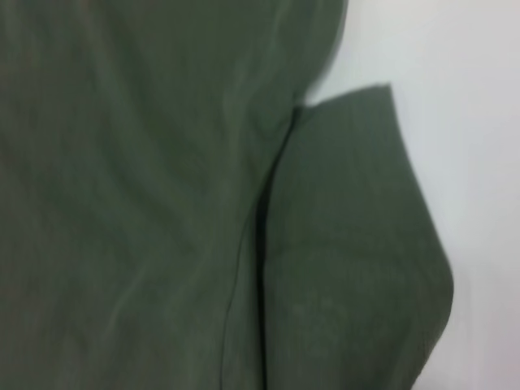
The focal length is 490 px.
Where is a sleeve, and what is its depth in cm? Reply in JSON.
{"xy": [358, 243], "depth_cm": 22.0}
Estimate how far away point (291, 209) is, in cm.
23.5
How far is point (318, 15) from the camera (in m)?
0.264
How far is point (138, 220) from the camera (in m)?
0.258
